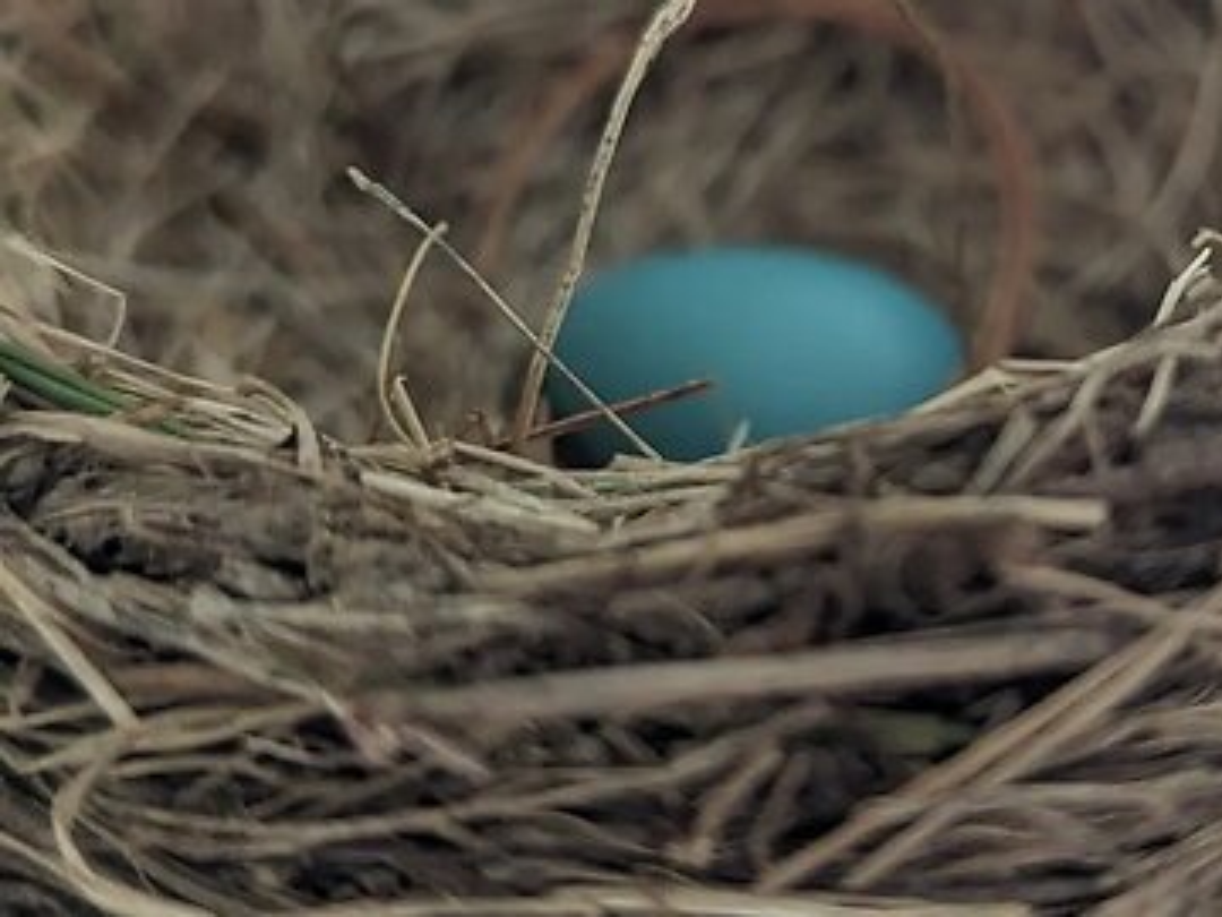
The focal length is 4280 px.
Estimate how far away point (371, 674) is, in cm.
22.5
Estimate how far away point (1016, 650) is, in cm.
22.3
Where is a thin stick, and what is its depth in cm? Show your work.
Pixel: (493, 300)
Edge pixels: (351, 168), (660, 460)
Size in pixels = √((660 − 351)² + (460 − 168)²) = 425 px
Actual size ≈ 2.5 cm
Depth = focal length × actual size / size in pixels = 4280 × 2.5 / 425 = 25.2 cm
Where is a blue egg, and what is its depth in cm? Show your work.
Pixel: (748, 348)
Edge pixels: (561, 358), (958, 337)
Size in pixels = √((958 − 561)² + (358 − 337)²) = 398 px
Actual size ≈ 3.0 cm
Depth = focal length × actual size / size in pixels = 4280 × 3.0 / 398 = 32.3 cm
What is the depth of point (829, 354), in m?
0.314
